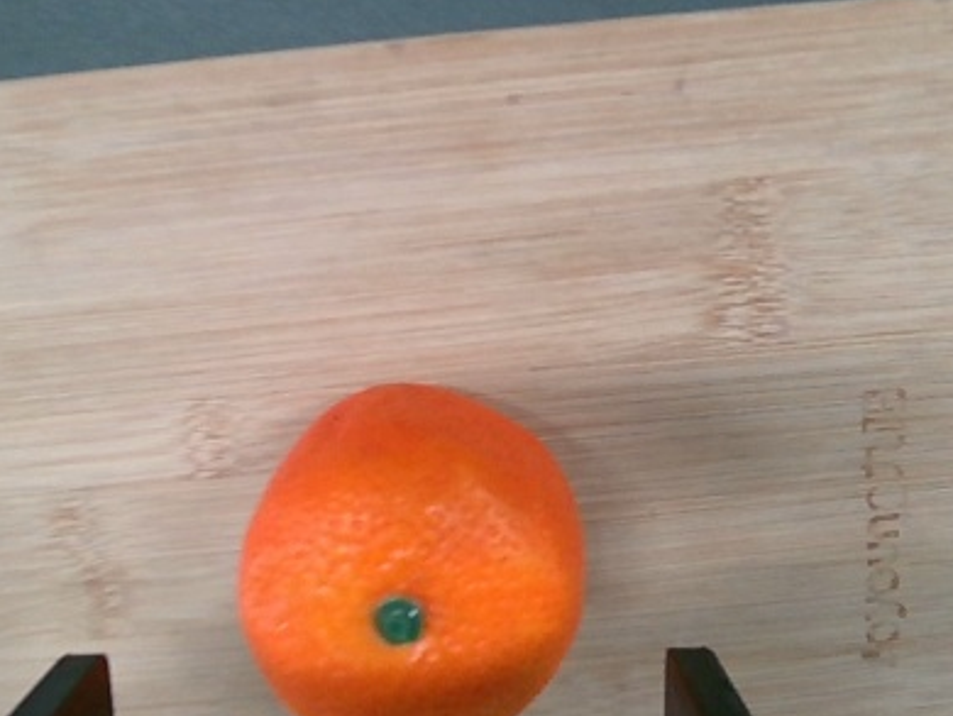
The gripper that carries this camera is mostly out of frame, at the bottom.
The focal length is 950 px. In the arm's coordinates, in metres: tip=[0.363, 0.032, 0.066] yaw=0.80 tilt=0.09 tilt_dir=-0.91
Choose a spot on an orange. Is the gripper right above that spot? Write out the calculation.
Orange: at (409, 565)
Where the gripper would land: (394, 698)
Error right in the image ≈ 0.003 m
Error up in the image ≈ 0.025 m
Image right, in the arm's axes = (cos(yaw), sin(yaw)) = (cos(0.80), sin(0.80)) = (0.697, 0.717)
Image up, in the arm's axes = (-sin(yaw), cos(yaw)) = (-0.717, 0.697)
Move = error right × image right + error up × image up = 0.003 × (0.697, 0.717) + 0.025 × (-0.717, 0.697) = (-0.016, 0.020) m
Goal = tip + move = (0.363, 0.032) + (-0.016, 0.020) = (0.347, 0.052) m
Length of the move = √((-0.016)² + 0.020²) = 0.026 m
Lined up (within 0.02 m)? 0.026 ≥ 0.02, so no
